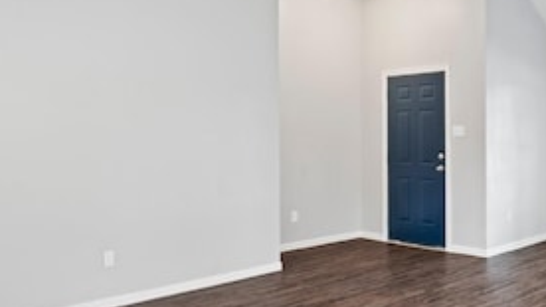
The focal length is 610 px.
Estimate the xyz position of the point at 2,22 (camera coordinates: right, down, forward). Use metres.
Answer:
(-1.75, -0.89, 4.57)

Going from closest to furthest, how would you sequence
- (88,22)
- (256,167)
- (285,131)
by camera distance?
1. (88,22)
2. (256,167)
3. (285,131)

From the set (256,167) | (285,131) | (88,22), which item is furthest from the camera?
(285,131)

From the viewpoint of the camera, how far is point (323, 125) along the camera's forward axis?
7.36 metres

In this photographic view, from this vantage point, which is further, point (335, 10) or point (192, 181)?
point (335, 10)

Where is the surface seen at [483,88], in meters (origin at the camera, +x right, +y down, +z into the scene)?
(2.22, -0.69, 6.11)

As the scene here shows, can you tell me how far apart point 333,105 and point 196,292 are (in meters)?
3.01

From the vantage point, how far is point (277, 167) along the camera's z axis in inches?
233

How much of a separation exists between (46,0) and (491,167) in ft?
14.2

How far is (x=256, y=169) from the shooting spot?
5761mm

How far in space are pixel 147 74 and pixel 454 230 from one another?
356 centimetres

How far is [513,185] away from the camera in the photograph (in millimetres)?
6490

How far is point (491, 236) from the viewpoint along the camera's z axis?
20.3 ft

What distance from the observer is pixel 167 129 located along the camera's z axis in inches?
207

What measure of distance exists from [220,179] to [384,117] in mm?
2628

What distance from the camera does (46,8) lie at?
4.72m

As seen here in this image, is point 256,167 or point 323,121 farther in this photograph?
point 323,121

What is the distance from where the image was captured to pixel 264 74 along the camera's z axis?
19.0 ft

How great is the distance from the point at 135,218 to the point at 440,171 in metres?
3.28

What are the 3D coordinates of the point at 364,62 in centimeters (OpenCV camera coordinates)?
(117, -115, 759)

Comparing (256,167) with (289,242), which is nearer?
(256,167)

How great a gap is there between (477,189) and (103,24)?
3.88 meters

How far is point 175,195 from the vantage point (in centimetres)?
531
